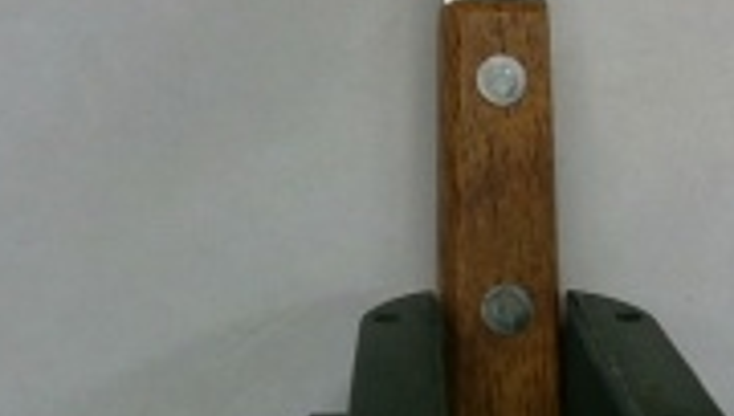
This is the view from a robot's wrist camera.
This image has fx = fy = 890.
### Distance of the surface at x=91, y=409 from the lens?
Approx. 10.9 centimeters.

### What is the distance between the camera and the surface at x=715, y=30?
Approx. 11.8 centimeters.

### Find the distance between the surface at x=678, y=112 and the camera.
Approx. 11.6 centimeters.

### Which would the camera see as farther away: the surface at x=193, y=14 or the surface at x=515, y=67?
The surface at x=193, y=14.

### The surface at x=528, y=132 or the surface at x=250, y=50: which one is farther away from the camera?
The surface at x=250, y=50.

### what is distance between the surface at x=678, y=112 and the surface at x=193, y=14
Approx. 6.5 centimeters.

